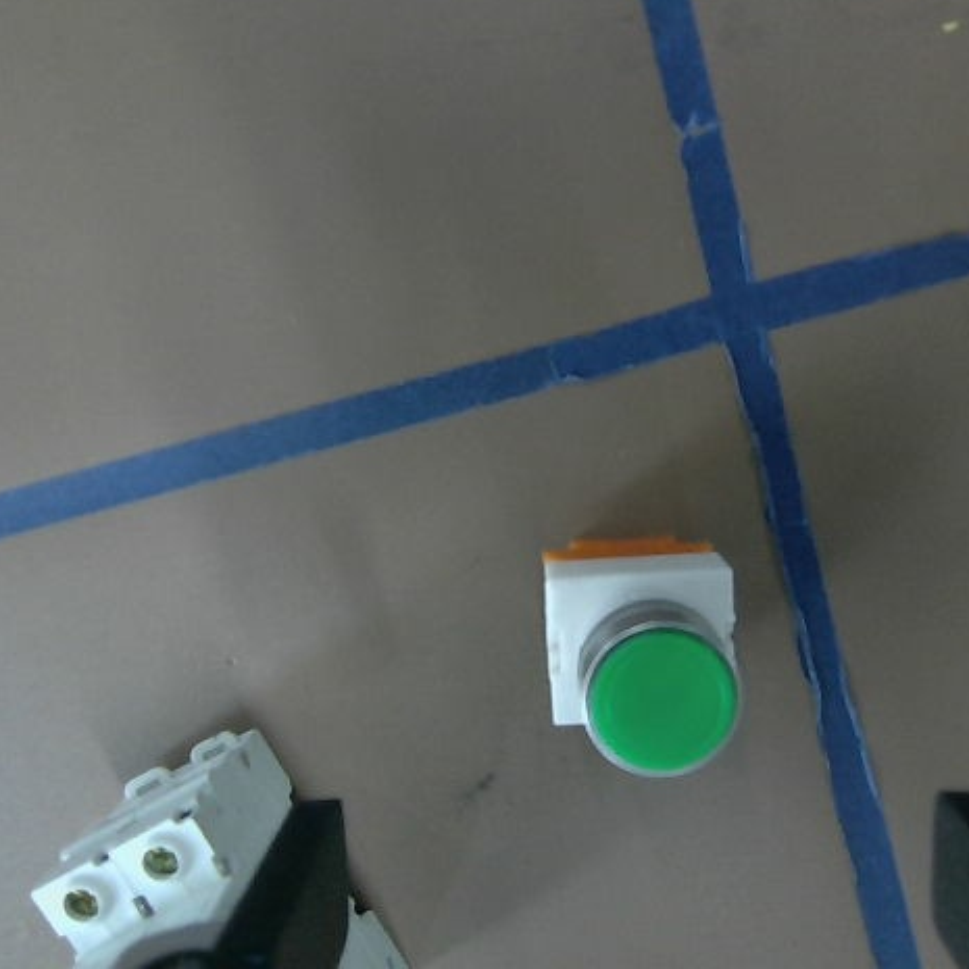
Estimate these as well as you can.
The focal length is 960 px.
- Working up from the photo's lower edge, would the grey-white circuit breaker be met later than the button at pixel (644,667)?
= no
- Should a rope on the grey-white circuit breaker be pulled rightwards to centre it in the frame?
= yes
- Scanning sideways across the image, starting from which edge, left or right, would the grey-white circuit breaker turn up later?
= right
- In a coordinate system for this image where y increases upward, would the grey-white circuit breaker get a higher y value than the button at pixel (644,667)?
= no
